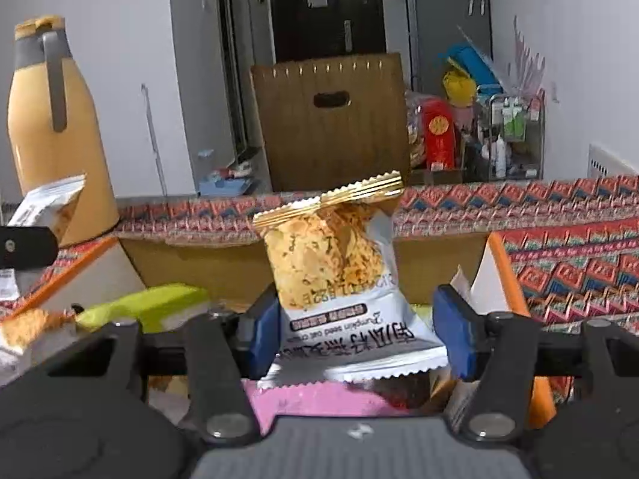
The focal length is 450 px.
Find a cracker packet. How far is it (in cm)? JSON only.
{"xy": [348, 326], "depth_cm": 12.4}
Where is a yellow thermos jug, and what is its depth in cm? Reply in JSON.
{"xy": [51, 116], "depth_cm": 45.6}
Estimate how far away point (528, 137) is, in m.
1.905
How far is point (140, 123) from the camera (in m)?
2.639
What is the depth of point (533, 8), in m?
1.847
